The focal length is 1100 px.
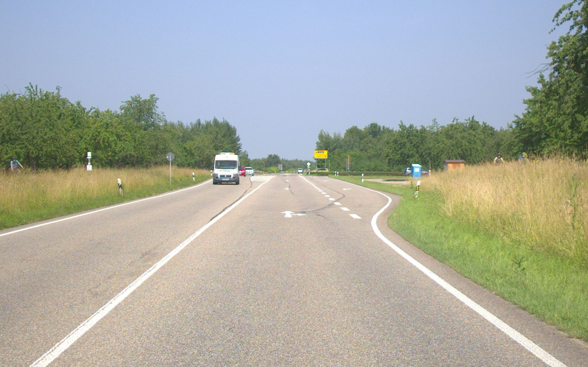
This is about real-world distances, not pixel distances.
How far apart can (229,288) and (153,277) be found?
5.24ft

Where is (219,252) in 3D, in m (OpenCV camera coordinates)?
(-1.29, 1.18, 18.91)

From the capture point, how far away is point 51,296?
1265cm

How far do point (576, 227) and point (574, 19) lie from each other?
30.1 meters

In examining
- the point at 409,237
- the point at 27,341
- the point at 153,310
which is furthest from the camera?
the point at 409,237

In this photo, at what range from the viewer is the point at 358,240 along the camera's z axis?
22.8 metres

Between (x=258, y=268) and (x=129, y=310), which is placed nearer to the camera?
(x=129, y=310)

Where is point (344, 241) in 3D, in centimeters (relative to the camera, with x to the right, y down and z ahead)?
(102, 118, 2232)

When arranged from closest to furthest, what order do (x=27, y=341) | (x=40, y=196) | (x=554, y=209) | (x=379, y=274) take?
(x=27, y=341)
(x=379, y=274)
(x=554, y=209)
(x=40, y=196)

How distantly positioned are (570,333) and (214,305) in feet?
12.8

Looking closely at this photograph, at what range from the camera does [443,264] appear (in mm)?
17548

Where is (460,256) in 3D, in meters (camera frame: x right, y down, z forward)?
(2.67, 1.17, 17.65)

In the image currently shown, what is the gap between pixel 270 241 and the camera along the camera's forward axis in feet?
71.9

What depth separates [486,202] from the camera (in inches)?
1165

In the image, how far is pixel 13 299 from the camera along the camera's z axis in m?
12.4

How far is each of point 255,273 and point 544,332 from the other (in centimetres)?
603

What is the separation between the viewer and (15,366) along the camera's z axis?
8.35 meters

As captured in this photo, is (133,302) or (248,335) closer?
(248,335)

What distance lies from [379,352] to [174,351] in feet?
5.50

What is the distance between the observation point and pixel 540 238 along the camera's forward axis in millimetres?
21408

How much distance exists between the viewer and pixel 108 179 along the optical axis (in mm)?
52411

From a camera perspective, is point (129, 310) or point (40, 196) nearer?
point (129, 310)

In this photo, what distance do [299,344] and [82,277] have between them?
6083 millimetres
